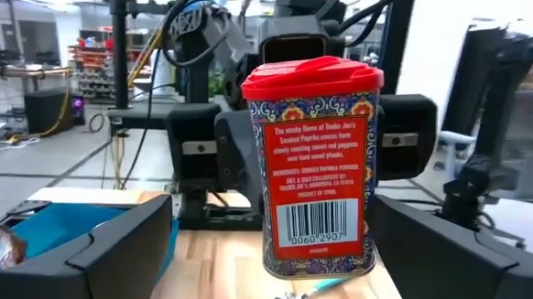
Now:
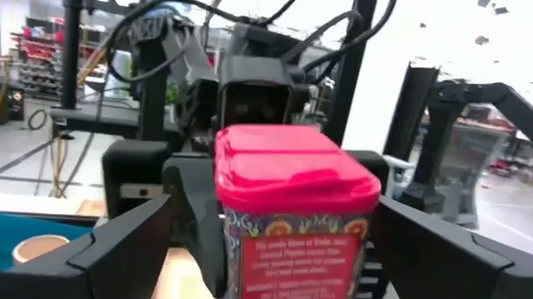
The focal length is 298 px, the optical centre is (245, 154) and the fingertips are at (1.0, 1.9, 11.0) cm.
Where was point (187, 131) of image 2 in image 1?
[236, 106]
